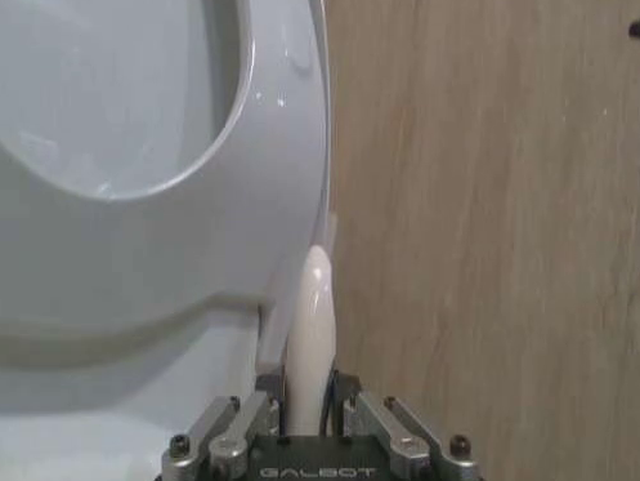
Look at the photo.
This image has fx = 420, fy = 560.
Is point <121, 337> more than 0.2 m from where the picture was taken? yes
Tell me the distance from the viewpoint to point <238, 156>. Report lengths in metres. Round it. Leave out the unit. 0.29
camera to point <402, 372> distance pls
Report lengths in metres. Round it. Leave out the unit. 0.62
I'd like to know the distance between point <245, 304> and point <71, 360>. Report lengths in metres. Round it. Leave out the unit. 0.13
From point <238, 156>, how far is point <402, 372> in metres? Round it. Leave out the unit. 0.42
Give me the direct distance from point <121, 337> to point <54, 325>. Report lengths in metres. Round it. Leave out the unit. 0.04
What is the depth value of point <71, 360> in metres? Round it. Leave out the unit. 0.26
